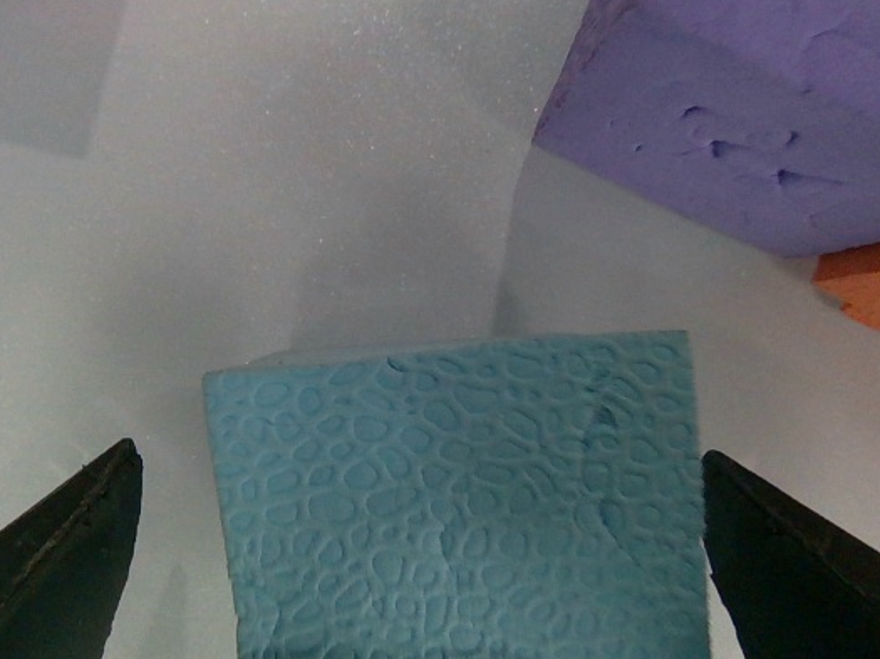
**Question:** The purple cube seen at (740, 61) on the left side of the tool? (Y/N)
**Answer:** N

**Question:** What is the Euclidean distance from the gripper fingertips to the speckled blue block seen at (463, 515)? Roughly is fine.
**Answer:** about 0.02 metres

